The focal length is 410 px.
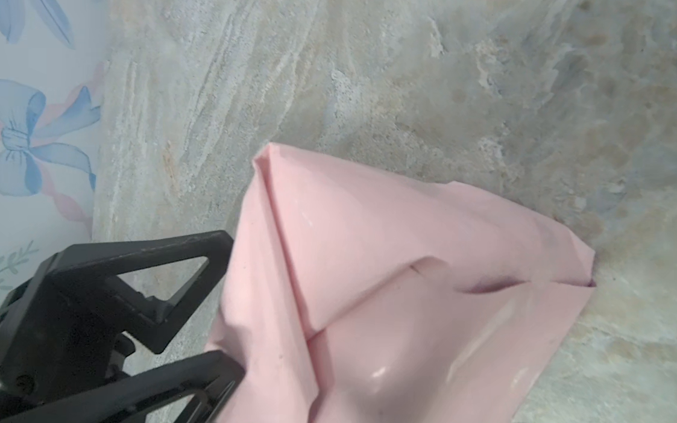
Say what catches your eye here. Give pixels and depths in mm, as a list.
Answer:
- folded paper (380, 294): 116 mm

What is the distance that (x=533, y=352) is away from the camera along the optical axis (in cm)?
17.0

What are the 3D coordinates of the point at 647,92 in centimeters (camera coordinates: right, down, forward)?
(13.8, -4.9, 17.2)

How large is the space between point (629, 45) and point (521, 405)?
170mm

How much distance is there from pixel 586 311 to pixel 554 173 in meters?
0.06

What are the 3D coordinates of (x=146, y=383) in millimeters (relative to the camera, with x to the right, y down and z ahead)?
(-61, 52, 135)

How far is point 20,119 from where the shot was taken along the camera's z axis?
1.892ft

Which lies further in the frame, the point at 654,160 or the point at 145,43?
the point at 145,43

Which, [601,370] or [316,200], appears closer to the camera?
[316,200]

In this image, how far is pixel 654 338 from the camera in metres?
0.17

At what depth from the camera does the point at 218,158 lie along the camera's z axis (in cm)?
38.7

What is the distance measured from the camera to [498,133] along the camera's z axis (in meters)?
0.22

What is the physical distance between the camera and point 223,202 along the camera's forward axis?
0.38 m

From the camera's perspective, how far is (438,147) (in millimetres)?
239

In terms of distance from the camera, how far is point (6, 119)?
56.6 centimetres

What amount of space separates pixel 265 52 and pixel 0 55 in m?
0.44

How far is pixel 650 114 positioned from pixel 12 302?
0.29 meters

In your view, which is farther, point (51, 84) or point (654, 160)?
point (51, 84)
